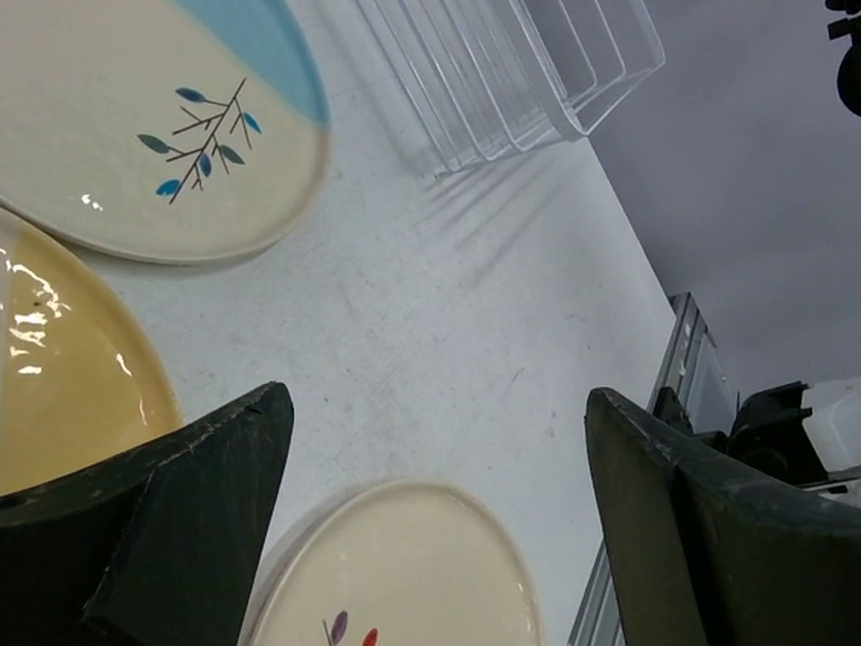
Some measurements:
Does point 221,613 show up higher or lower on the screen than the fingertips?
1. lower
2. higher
1. lower
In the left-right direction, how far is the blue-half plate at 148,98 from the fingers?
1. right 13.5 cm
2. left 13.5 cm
2. left 13.5 cm
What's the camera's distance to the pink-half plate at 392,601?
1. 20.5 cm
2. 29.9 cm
2. 29.9 cm
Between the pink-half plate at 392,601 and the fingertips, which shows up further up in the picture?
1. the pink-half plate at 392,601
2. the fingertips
2. the fingertips
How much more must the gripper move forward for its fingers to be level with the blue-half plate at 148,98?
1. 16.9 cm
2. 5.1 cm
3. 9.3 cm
1. 16.9 cm
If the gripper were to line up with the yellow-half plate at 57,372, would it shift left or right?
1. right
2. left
2. left
